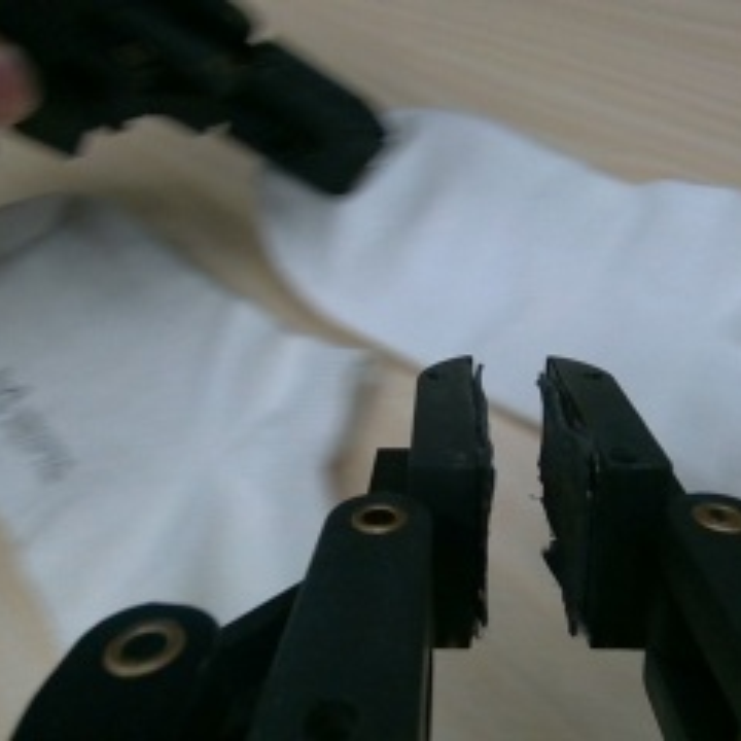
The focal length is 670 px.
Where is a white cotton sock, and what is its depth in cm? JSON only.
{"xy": [131, 412], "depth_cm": 17.7}
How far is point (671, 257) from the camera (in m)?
0.18
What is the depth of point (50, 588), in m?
0.15
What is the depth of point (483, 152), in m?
0.21
